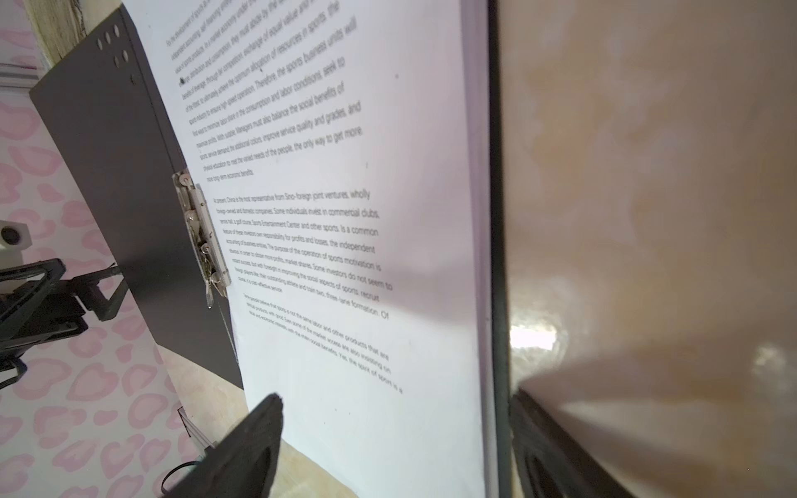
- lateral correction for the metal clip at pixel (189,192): left
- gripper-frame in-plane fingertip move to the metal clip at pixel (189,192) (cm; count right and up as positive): -14, 3
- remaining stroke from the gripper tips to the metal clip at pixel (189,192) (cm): 13
